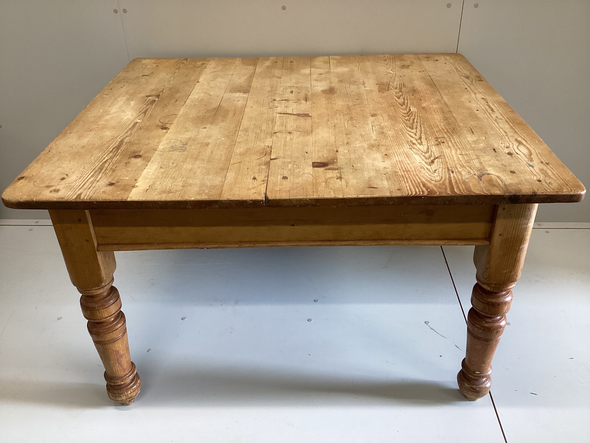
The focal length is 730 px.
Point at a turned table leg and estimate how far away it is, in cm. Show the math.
Location: (98, 301)
Endpoints: (68, 210), (130, 403)
Apparent span = √((130 - 68)² + (403 - 210)²) = 203 px
Physical span ≈ 47.0 cm
Depth = focal length × physical span / apparent span = 730 × 47.0 / 203 = 169.0 cm
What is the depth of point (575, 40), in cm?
222.6
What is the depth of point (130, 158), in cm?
162.5
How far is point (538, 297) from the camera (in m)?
2.175
